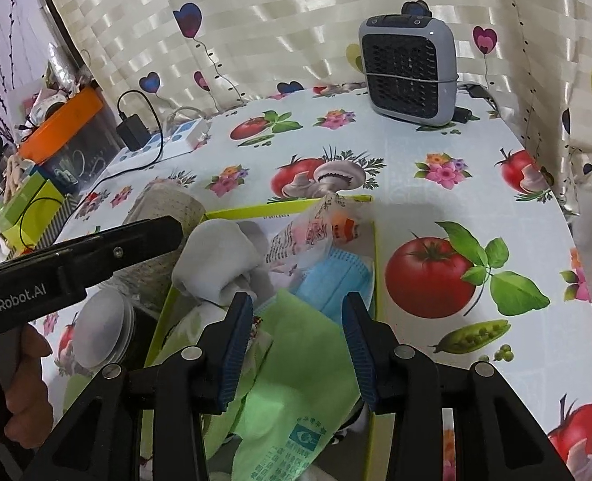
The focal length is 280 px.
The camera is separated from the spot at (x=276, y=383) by 12.6 centimeters.
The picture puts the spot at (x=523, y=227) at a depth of 17.0 centimeters.
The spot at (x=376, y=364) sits 7.5 centimeters from the camera.
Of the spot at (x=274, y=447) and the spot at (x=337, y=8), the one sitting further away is the spot at (x=337, y=8).
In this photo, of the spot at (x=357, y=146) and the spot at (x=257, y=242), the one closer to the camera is the spot at (x=257, y=242).
